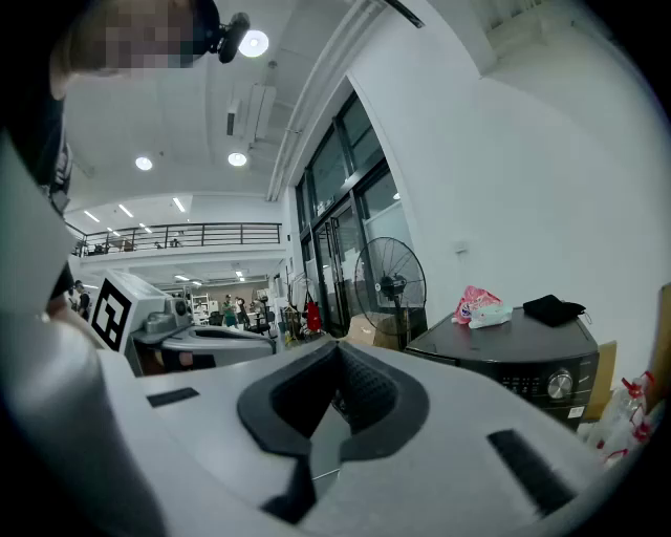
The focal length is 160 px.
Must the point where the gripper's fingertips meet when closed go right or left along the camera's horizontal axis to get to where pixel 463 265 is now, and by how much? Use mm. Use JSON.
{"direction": "right", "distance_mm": 914}

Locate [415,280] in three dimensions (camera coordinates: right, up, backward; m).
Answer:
(0.688, -0.152, -1.292)

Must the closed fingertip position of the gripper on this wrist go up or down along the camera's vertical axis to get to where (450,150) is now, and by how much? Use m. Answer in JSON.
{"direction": "up", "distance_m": 0.924}

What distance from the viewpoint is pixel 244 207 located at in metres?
4.875

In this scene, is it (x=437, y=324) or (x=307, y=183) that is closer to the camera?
(x=437, y=324)

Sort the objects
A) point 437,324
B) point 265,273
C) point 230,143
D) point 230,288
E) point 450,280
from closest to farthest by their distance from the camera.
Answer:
point 437,324
point 450,280
point 230,143
point 230,288
point 265,273

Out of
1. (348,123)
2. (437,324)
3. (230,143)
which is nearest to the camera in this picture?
(437,324)

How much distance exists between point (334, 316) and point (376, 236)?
1.936 m

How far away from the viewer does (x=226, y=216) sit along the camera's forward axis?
446.0 cm

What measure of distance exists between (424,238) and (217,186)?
6.187 meters

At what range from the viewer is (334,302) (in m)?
3.187

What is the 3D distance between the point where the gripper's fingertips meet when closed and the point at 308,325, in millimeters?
3366

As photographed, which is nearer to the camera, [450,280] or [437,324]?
[437,324]

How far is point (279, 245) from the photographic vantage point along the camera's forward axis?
515.1 cm

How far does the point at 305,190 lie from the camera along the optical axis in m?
4.504

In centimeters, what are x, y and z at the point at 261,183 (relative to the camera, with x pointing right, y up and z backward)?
(-270.6, 287.3, -496.3)

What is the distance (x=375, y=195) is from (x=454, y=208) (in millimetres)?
1424

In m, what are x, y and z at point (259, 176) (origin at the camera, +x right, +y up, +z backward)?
(-2.667, 2.971, -4.685)

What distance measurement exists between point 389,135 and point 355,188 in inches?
41.92

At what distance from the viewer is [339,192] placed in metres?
2.697

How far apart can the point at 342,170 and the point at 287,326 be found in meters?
3.637

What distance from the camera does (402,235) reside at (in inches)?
71.15

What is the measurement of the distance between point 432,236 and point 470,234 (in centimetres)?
29.9

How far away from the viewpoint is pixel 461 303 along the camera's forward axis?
0.640 metres

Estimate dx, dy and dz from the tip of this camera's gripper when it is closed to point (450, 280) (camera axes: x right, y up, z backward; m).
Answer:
(0.866, -0.079, -0.937)

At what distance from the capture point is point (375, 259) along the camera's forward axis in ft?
7.082

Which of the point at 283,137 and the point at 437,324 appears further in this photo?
the point at 283,137
